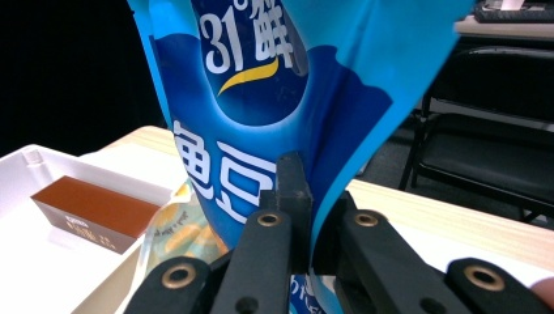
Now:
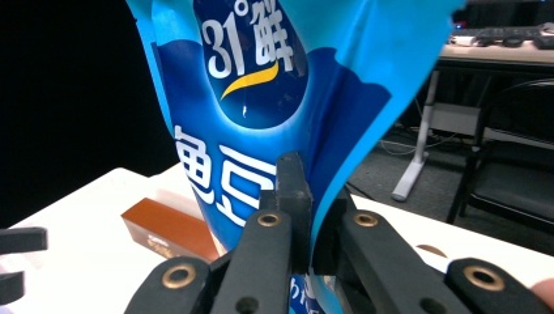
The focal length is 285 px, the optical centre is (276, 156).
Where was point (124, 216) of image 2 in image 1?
[36, 198]
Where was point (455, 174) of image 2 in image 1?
[407, 148]
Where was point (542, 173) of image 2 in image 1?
[481, 141]
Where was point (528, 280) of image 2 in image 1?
[460, 235]
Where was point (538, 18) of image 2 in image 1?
out of view
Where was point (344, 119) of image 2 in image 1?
on the gripper
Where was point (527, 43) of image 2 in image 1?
[469, 18]
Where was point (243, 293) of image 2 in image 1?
on the gripper
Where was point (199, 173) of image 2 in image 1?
moved
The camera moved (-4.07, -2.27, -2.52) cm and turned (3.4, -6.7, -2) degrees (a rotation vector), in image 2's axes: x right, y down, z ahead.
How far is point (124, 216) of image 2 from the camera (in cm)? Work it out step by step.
Match in image 1: (36, 198)
Lens distortion: small
Corrected for the turn = (36, 198) rotated by (-3.4, 6.7, 2) degrees = (85, 204)
Disparity in x = 85 − 124 = -39 px
Pixels from centre = 85 − 276 = -191 px
Depth = (focal length × move right − pixels from centre × move ahead) / disparity = (285 × (-4.07) − (-191) × (-2.52)) / (-39) = (-1159.95 − 481.32) / (-39) = -1641.27 / (-39) = 42.1 cm
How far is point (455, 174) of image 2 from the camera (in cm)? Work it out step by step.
Match in image 1: (407, 148)
Lens distortion: small
Corrected for the turn = (407, 148) rotated by (-3.4, 6.7, 2) degrees = (450, 170)
Disparity in x = 450 − 455 = -5 px, too small to triangulate
Depth ≈ 157.8 cm
